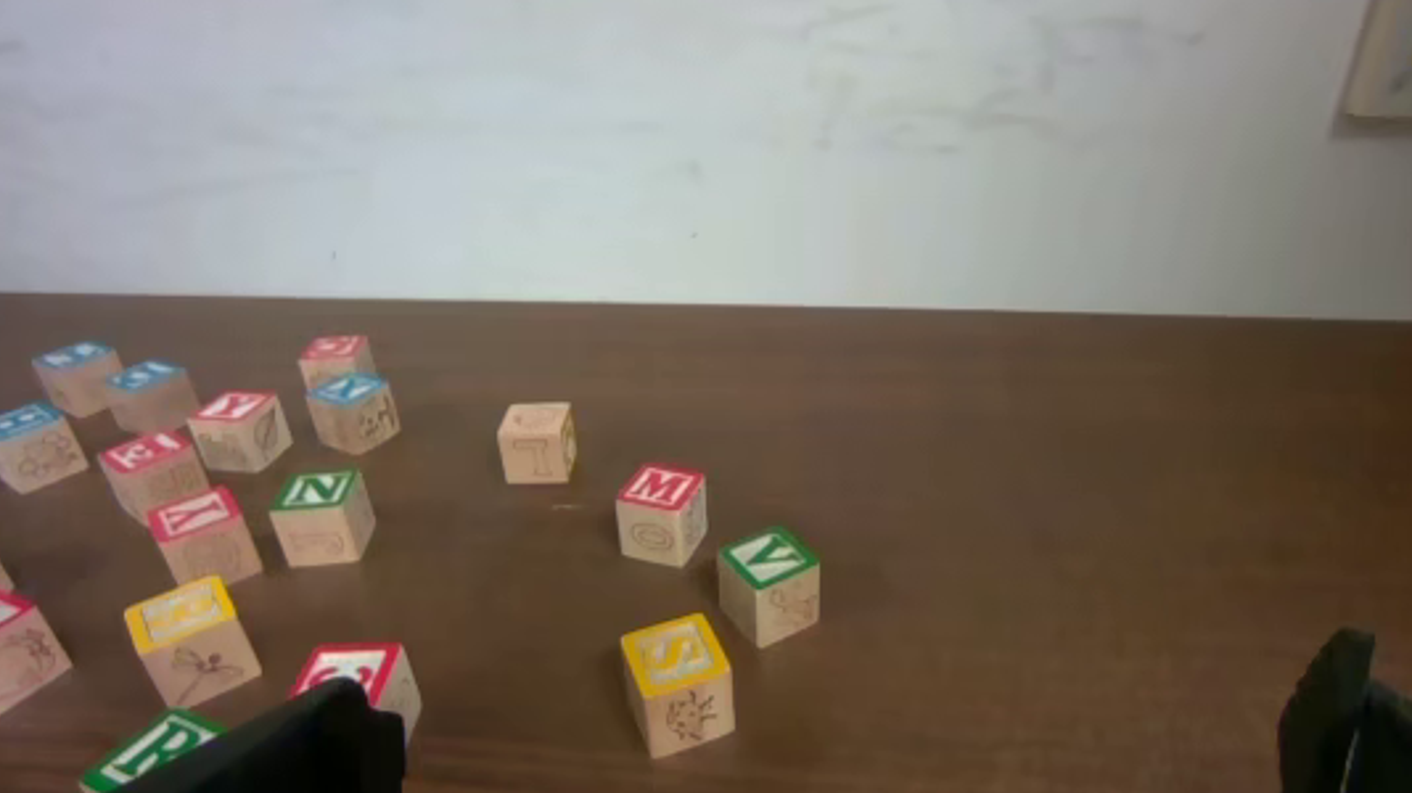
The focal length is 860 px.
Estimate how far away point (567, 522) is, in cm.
40.4
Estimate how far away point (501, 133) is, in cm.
56.8
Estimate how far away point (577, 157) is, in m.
0.575
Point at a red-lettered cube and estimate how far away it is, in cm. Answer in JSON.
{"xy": [14, 659], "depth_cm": 30.3}
